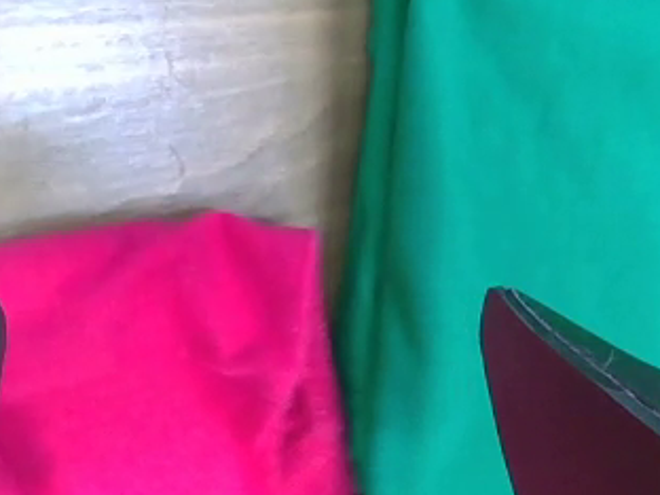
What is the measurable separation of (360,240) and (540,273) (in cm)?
5.4

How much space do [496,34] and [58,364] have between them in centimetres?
14.6

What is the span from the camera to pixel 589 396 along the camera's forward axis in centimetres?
10.4

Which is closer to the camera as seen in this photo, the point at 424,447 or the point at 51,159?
the point at 51,159

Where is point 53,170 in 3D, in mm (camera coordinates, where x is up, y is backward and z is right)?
(20, -212, -72)

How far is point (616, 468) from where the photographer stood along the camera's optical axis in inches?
3.80

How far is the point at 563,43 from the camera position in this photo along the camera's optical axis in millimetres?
237

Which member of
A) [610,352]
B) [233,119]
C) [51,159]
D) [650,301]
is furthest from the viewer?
[650,301]

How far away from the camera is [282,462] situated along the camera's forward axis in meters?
0.26

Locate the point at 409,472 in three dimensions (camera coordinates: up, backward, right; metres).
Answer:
(-0.064, -0.243, 0.022)

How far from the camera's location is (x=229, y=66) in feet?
0.76

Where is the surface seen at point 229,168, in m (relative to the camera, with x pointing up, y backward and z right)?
(0.023, -0.237, -0.029)

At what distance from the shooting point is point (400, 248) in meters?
0.23

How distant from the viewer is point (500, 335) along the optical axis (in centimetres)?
14.3

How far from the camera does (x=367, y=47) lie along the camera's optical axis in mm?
252

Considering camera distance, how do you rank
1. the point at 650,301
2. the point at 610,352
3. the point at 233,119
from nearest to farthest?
the point at 610,352
the point at 233,119
the point at 650,301

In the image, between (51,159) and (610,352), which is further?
(51,159)

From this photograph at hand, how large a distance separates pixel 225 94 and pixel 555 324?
0.445 ft

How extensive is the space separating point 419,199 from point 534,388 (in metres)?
0.11

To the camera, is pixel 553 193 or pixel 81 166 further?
pixel 553 193

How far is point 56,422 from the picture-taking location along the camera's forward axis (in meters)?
0.22

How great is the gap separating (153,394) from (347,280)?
2.56 inches

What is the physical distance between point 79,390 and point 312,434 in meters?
0.07
